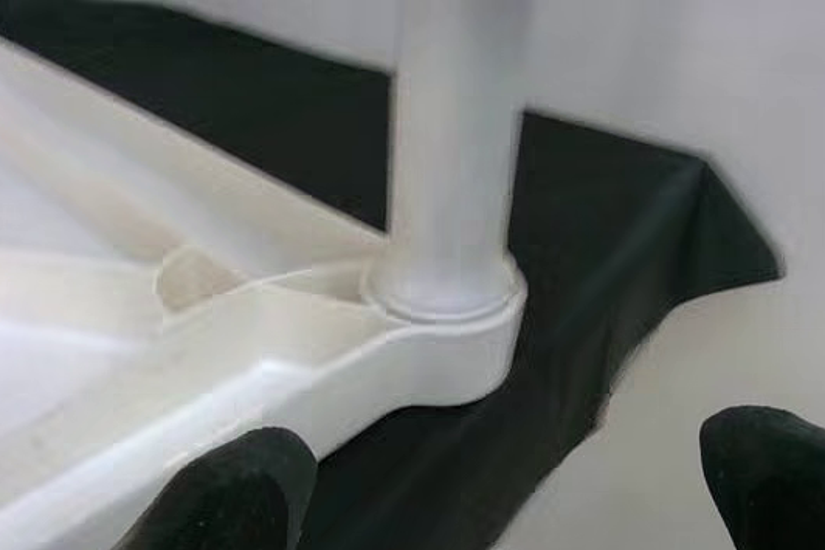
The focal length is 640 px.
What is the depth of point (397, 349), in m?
0.222
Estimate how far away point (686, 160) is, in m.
0.446
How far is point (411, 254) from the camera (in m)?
0.216
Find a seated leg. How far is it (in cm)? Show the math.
Location: (452, 151)
Opposite edges: (393, 157), (514, 161)
Span in the image = √((514 − 393)² + (161 − 157)²) = 121 px
Physical span ≈ 4.0 cm
Distance = focal length × physical span / span in the image = 640 × 4.0 / 121 = 21.2 cm
